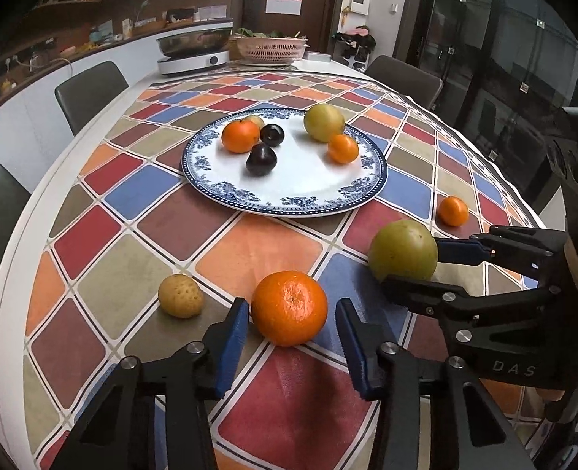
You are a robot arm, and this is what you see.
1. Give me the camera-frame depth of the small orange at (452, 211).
7 in, roughly.
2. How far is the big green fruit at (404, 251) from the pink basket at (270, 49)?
Around 28 in, point to point.
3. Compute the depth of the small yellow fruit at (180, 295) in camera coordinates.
5 in.
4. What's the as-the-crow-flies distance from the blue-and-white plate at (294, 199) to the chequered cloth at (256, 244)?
Somewhere around 2 in.
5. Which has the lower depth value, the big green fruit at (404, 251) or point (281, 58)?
The big green fruit at (404, 251) is nearer the lens.
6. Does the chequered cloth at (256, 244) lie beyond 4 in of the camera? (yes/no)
yes
